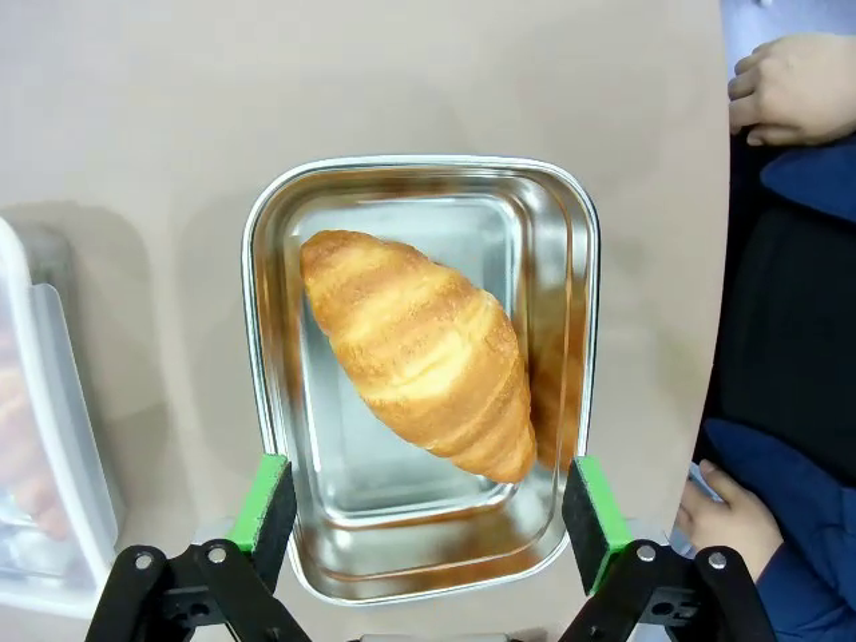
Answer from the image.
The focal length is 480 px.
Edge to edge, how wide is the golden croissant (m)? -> 0.06 meters
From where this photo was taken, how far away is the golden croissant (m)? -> 0.18 meters
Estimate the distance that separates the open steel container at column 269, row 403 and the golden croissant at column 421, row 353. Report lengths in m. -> 0.06 meters
